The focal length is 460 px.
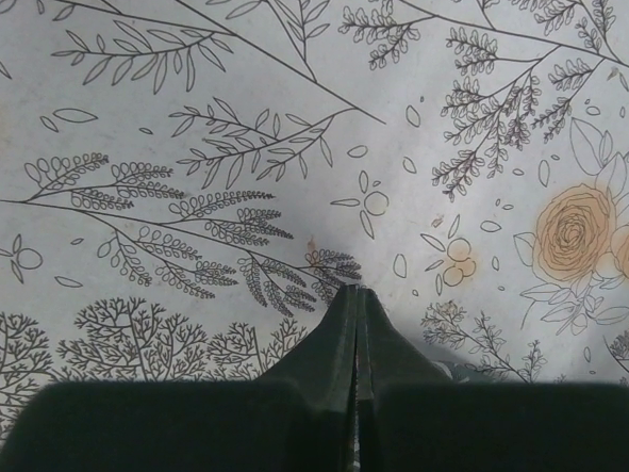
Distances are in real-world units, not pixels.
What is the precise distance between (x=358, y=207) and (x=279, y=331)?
0.048 m

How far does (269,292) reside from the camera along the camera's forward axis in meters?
0.146

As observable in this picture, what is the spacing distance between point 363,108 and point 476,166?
45 mm

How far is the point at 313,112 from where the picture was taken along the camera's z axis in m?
0.133

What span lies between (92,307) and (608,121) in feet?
0.599

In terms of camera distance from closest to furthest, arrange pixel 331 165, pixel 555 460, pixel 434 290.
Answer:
pixel 555 460 → pixel 331 165 → pixel 434 290

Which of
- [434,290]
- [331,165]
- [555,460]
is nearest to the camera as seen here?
[555,460]

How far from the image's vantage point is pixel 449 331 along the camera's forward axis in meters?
0.167

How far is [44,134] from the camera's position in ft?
0.396

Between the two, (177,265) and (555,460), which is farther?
(177,265)

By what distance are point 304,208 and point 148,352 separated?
0.063m

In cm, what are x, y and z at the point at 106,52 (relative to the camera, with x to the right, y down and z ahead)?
(-5.0, -4.5, 11.8)

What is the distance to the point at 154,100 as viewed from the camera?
0.124 m

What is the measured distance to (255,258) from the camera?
0.465 ft

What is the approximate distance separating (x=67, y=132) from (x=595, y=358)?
215 millimetres

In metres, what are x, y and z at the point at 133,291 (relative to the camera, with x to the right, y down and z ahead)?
(-0.051, 0.016, 0.136)

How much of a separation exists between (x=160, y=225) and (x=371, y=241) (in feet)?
0.209

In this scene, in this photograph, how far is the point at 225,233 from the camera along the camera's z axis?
5.42 inches

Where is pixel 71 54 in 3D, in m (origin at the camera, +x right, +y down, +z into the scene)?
(-0.058, -0.044, 0.117)

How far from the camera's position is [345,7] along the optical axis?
12.7 centimetres

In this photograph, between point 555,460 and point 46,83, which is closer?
point 555,460

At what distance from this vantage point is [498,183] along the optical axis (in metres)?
0.154

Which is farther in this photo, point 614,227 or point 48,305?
point 614,227
